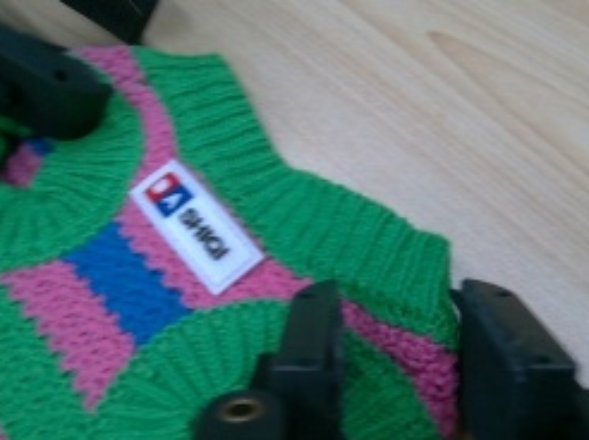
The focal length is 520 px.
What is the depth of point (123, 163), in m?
0.13
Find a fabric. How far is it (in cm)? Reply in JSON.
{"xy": [49, 343], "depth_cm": 11.6}
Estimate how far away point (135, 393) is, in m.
0.10
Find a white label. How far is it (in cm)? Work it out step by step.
Location: (199, 230)
Edge pixels: (173, 245), (218, 206)
Apparent size = sqrt((218 - 173)**2 + (245 - 206)**2) = 60 px
Actual size ~ 1.4 cm
Distance = focal length * actual size / apparent size = 520 * 1.4 / 60 = 12.1 cm
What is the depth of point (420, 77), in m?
0.15
